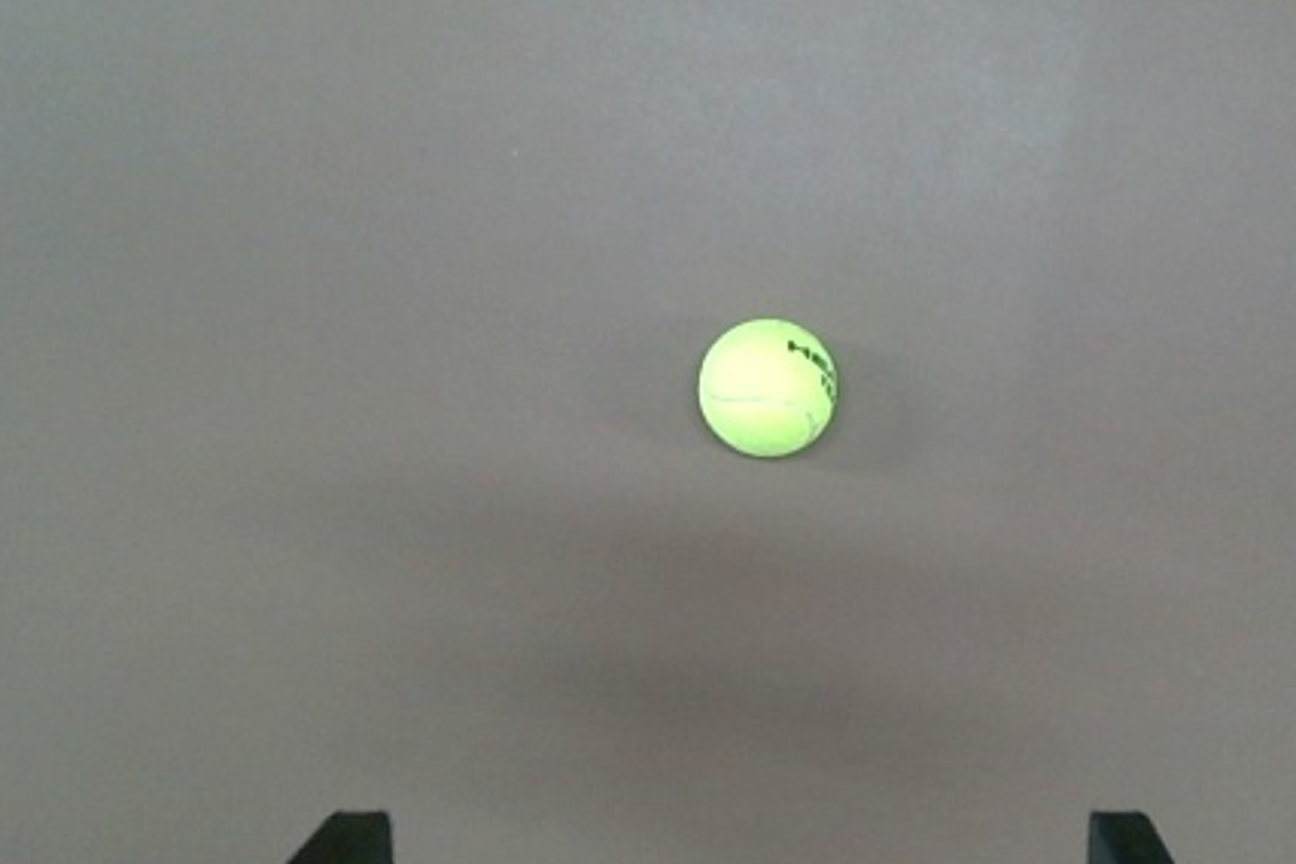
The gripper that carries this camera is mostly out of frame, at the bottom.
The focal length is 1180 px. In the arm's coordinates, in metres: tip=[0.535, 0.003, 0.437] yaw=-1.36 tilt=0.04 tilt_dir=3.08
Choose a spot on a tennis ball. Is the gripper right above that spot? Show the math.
Tennis ball: at (765, 372)
Spot straight below the gripper: (807, 409)
Error right in the picture: about -0.019 m
Error up in the picture: about 0.018 m
Picture right, in the arm's axes = (cos(yaw), sin(yaw)) = (cos(-1.36), sin(-1.36)) = (0.209, -0.978)
Picture up, in the arm's axes = (-sin(yaw), cos(yaw)) = (0.978, 0.209)
Move = error right * picture right + error up * picture up = -0.019 * (0.209, -0.978) + 0.018 * (0.978, 0.209) = (0.014, 0.022) m
Target = tip + move = (0.535, 0.003) + (0.014, 0.022) = (0.549, 0.025) m
Length of the move = sqrt(0.014^2 + 0.022^2) = 0.026 m
Lined up (within 0.02 m)? 0.026 >= 0.02, so no
